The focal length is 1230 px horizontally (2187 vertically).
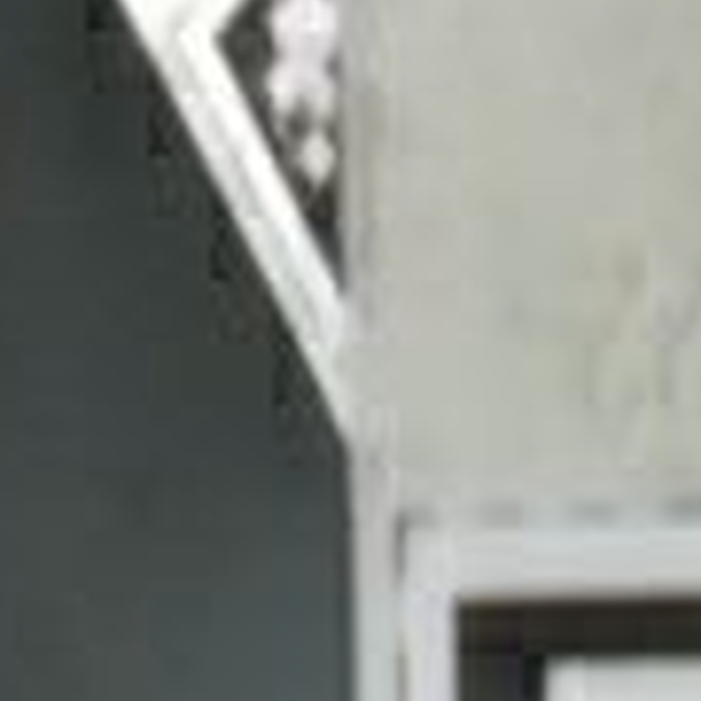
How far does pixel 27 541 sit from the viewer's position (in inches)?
6.61

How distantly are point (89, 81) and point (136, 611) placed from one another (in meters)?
0.040

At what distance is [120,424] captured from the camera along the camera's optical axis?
0.536 feet

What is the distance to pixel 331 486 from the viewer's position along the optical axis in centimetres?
16.2

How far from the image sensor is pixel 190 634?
168 mm

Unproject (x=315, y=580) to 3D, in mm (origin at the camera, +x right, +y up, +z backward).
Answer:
(-5, -17, -165)

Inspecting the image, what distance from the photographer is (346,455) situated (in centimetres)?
16.1

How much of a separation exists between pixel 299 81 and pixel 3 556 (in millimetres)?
66

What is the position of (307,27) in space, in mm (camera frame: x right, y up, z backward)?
(-4, 18, -124)

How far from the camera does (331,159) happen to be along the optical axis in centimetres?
12.6

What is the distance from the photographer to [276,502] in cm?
16.3

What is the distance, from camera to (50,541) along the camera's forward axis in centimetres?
16.8

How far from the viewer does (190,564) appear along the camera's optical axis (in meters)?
0.166

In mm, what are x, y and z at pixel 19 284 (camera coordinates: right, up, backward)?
(-40, 5, -161)

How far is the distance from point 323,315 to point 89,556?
0.052 m
